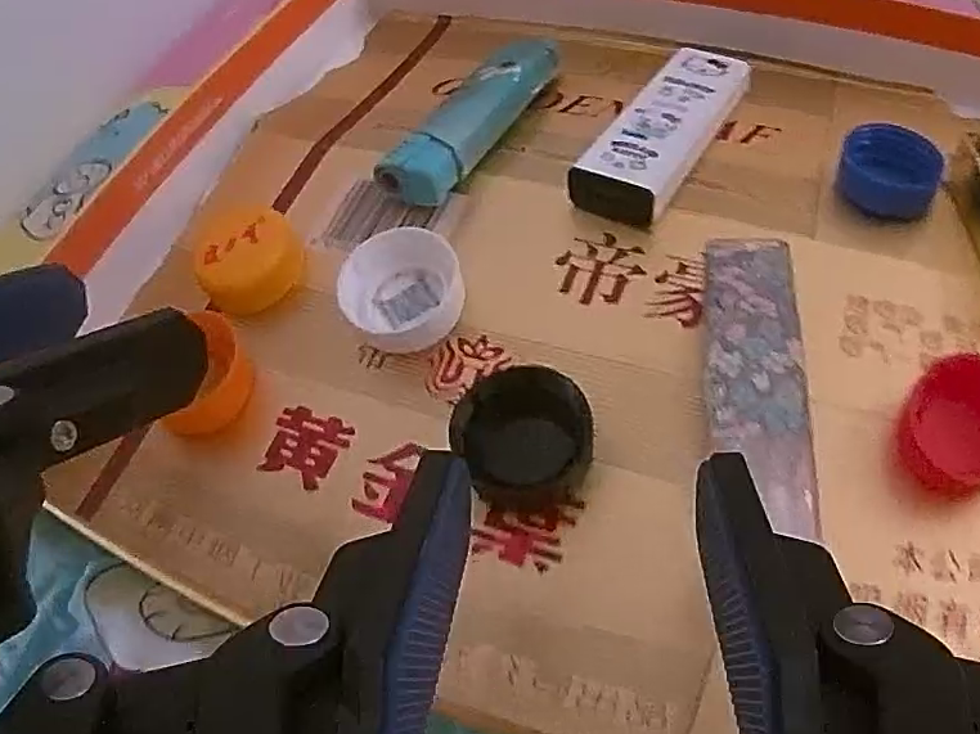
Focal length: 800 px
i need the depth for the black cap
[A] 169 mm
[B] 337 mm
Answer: A
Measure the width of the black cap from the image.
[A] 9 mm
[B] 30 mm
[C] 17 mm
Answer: B
